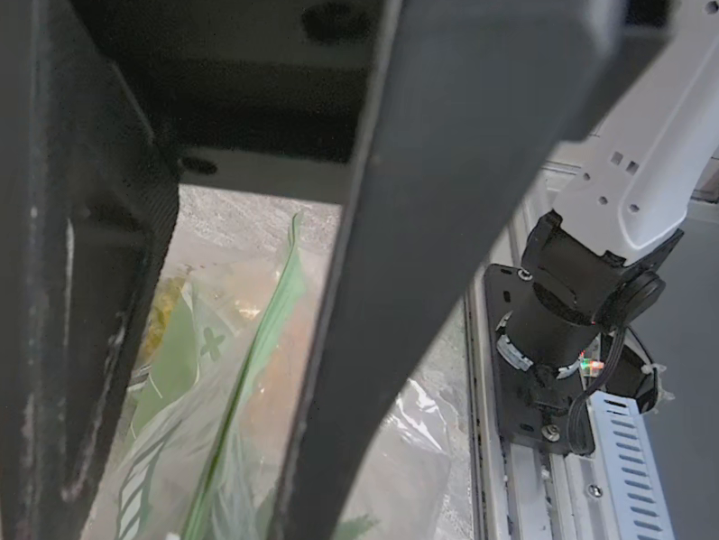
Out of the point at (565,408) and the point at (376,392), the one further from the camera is the point at (565,408).
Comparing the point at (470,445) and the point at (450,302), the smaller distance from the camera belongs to the point at (450,302).
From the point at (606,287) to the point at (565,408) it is 10.2 cm.
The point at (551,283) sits 53.1 cm from the camera.
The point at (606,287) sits 50.8 cm from the camera.
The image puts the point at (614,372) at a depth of 60.5 cm.
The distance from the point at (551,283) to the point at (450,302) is 47.3 cm.
